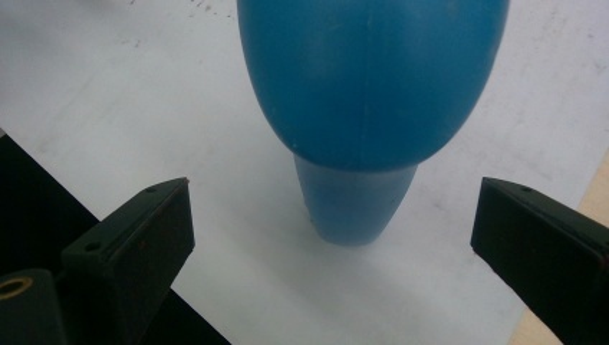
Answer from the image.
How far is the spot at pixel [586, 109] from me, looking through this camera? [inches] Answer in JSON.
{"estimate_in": 8.9}
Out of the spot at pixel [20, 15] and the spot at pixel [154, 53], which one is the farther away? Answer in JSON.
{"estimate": "spot at pixel [20, 15]"}
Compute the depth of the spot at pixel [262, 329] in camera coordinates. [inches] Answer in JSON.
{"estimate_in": 8.8}
